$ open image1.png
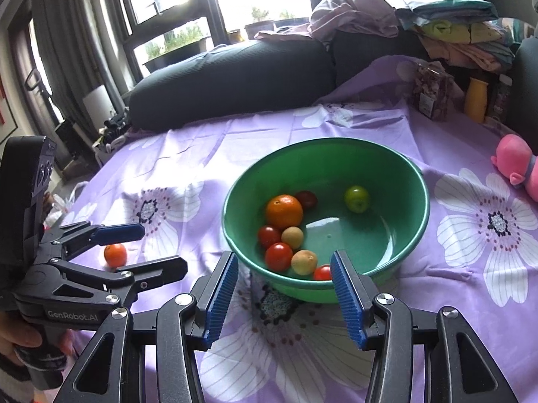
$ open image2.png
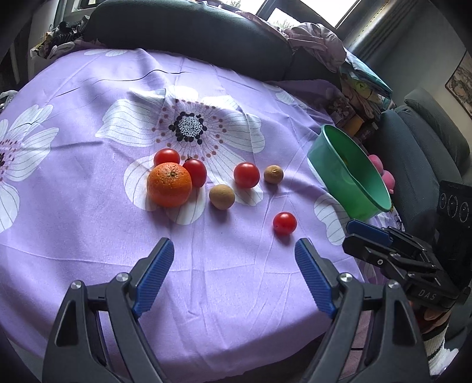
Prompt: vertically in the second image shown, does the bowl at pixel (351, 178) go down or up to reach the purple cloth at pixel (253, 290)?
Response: down

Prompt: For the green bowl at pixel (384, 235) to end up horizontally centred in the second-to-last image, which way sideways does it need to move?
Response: left

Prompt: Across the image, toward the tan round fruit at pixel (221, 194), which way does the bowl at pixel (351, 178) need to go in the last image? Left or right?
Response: left

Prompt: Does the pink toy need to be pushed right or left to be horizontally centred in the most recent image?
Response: left

